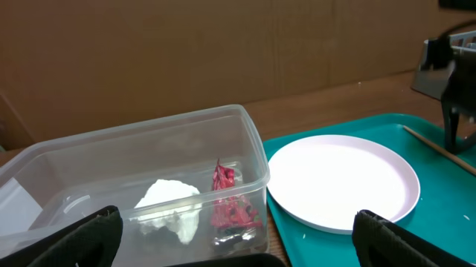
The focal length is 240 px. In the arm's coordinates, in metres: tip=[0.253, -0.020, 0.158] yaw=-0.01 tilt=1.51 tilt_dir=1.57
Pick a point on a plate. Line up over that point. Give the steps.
Plate: at (339, 175)
Where the gripper would land: below the image
Offset right in the image ≈ 0.120 m
Offset up in the image ≈ 0.200 m
Image right, in the arm's axes = (cos(yaw), sin(yaw)) = (cos(-0.01), sin(-0.01)) = (1.000, -0.010)
Image up, in the arm's axes = (-sin(yaw), cos(yaw)) = (0.010, 1.000)
Move = offset right × image right + offset up × image up = 0.120 × (1.000, -0.010) + 0.200 × (0.010, 1.000) = (0.122, 0.199) m
New position = tip + move = (0.253, -0.020) + (0.122, 0.199) = (0.375, 0.179) m
Length of the move = √(0.122² + 0.199²) = 0.233 m
Lined up already (within 0.02 m)? 0.233 ≥ 0.02, so no
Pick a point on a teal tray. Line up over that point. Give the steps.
Teal tray: at (436, 222)
Where the gripper would land: below the image
Offset right in the image ≈ 0.194 m
Offset up in the image ≈ 0.113 m
Image right, in the arm's axes = (cos(yaw), sin(yaw)) = (cos(-0.01), sin(-0.01)) = (1.000, -0.010)
Image up, in the arm's axes = (-sin(yaw), cos(yaw)) = (0.010, 1.000)
Move = offset right × image right + offset up × image up = 0.194 × (1.000, -0.010) + 0.113 × (0.010, 1.000) = (0.195, 0.111) m
New position = tip + move = (0.253, -0.020) + (0.195, 0.111) = (0.448, 0.091) m
Length of the move = √(0.195² + 0.111²) = 0.224 m
Lined up already (within 0.02 m)? 0.224 ≥ 0.02, so no
